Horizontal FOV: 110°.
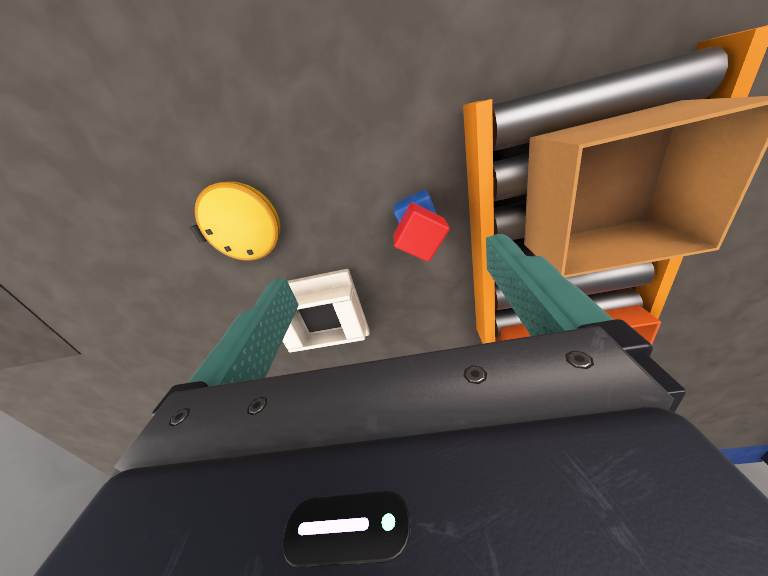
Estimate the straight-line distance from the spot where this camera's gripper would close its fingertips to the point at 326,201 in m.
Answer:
0.272

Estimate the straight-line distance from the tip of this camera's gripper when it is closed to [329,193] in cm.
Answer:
26.9

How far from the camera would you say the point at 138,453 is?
6.0cm

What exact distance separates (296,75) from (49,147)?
340mm

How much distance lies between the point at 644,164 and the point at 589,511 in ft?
1.381

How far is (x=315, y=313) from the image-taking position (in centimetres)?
47.0

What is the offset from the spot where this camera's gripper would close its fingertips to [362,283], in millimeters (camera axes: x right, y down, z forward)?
(-37, 1, 305)

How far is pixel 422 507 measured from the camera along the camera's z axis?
1.56 inches

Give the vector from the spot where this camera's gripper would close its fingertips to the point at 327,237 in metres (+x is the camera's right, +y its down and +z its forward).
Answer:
(-0.087, -0.069, 0.261)

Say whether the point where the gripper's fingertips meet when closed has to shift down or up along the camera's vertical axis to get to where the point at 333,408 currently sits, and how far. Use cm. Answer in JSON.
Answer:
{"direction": "down", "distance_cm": 3.4}

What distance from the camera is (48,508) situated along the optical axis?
2.024m

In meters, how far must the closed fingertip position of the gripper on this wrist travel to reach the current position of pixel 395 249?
0.277

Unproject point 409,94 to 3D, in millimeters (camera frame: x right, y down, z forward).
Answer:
(30, -227, 318)

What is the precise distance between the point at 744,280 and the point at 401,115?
0.624 meters

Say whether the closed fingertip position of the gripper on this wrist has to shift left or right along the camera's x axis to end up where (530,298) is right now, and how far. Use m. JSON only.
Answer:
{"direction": "right", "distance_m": 0.052}

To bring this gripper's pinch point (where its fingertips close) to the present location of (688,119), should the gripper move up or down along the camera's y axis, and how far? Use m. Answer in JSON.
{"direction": "up", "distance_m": 0.124}

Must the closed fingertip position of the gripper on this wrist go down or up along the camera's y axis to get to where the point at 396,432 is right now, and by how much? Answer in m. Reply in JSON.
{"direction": "down", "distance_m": 0.035}

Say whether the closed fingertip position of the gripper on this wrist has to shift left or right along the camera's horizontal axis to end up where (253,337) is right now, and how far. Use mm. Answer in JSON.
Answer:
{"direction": "left", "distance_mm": 56}

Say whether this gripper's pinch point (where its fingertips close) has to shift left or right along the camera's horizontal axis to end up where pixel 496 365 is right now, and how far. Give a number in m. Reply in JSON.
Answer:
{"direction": "right", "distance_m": 0.024}

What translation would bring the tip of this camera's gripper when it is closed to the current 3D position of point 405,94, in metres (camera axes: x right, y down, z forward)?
(0.025, -0.219, 0.165)
